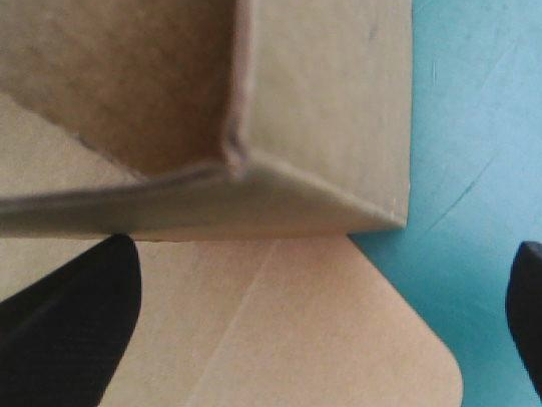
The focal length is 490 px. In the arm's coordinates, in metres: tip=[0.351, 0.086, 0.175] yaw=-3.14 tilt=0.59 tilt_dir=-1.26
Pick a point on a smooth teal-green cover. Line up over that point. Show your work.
Smooth teal-green cover: at (522, 76)
Going straight down, the gripper lands at: (365, 260)
Gap right in the picture ≈ 0.069 m
Gap up in the picture ≈ 0.080 m
Picture right, in the arm's axes = (cos(yaw), sin(yaw)) = (cos(-3.14), sin(-3.14)) = (-1.000, -0.002)
Picture up, in the arm's axes = (-sin(yaw), cos(yaw)) = (0.002, -1.000)
Move = gap right · picture right + gap up · picture up = 0.069 · (-1.000, -0.002) + 0.080 · (0.002, -1.000) = (-0.069, -0.080) m
Target = tip + move = (0.351, 0.086) + (-0.069, -0.080) = (0.282, 0.006) m
Distance to move = √((-0.069)² + (-0.080)²) = 0.106 m
Lined up before moving (within 0.02 m)? 0.106 ≥ 0.02, so no
